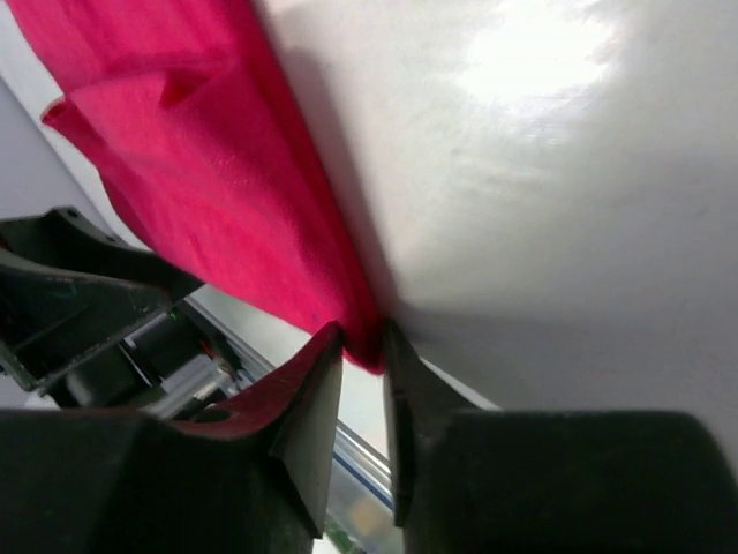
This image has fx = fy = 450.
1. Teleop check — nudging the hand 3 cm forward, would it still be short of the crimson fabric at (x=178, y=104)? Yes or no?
no
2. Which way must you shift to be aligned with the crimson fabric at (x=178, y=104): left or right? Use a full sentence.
Relative to my fingers, the crimson fabric at (x=178, y=104) is on my left.
